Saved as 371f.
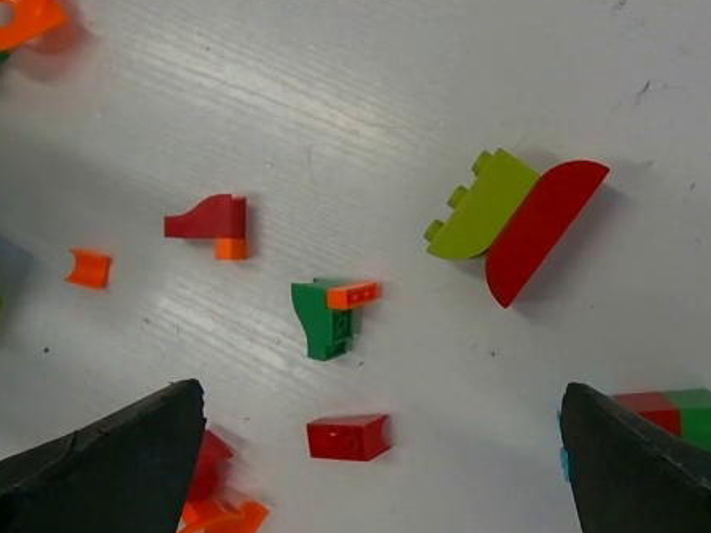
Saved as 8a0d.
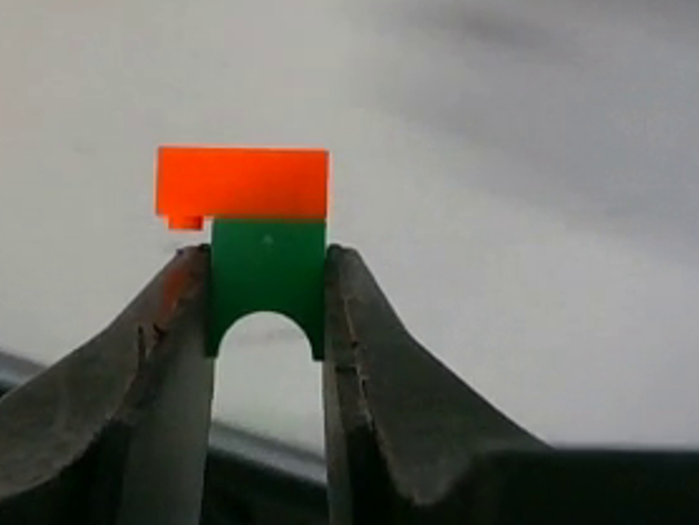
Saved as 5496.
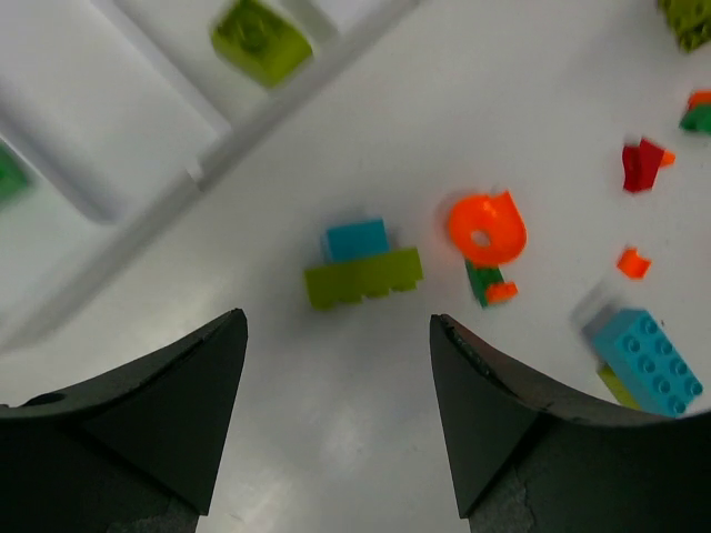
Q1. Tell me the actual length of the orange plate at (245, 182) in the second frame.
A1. 24 mm

